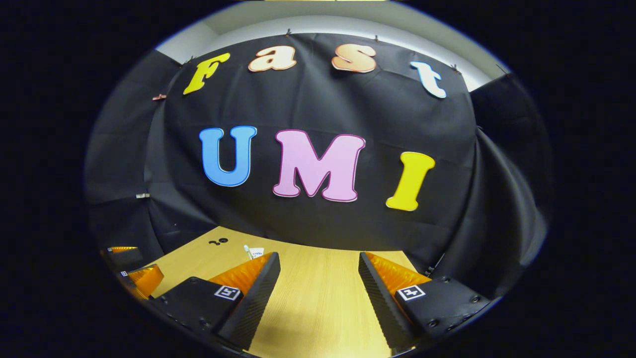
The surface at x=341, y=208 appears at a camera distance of 66.7cm.
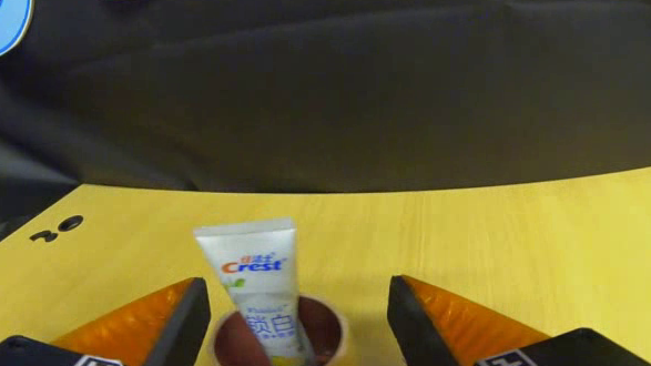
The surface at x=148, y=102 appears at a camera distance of 38.8cm.
